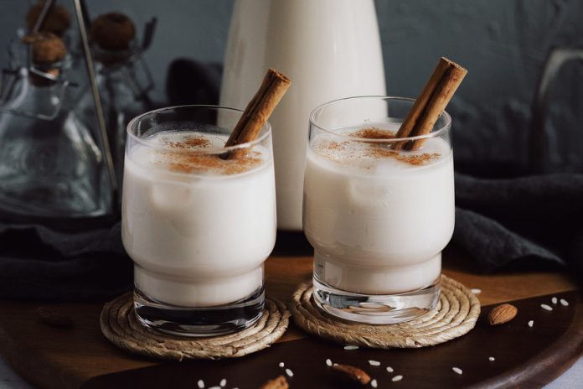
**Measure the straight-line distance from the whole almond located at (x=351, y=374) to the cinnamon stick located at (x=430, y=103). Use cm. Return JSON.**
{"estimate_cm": 14.1}

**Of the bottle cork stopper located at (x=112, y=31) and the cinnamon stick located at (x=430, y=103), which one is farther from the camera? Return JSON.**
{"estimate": "bottle cork stopper"}

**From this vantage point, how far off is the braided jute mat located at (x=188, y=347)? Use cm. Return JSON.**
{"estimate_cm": 62.6}

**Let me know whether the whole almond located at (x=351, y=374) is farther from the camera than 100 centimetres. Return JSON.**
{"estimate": false}

